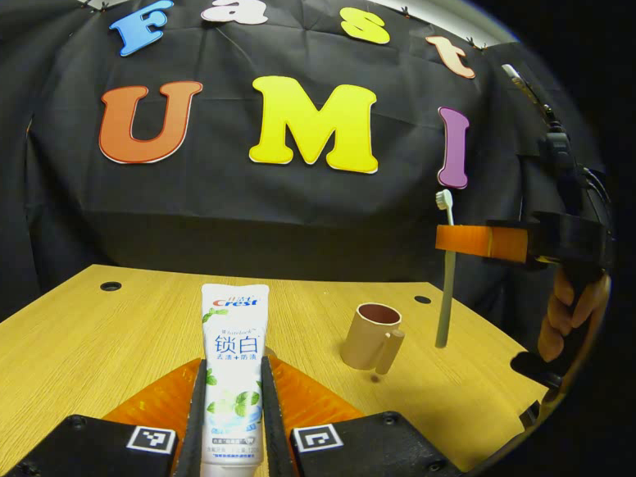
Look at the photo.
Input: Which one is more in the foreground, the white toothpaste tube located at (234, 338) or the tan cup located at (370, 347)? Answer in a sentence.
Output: Pretty sure it's the white toothpaste tube.
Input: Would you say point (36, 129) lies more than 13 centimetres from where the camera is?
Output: yes
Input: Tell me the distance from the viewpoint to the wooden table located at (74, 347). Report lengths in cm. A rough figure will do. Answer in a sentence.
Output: That's 23 centimetres.
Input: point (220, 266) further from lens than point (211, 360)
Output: yes
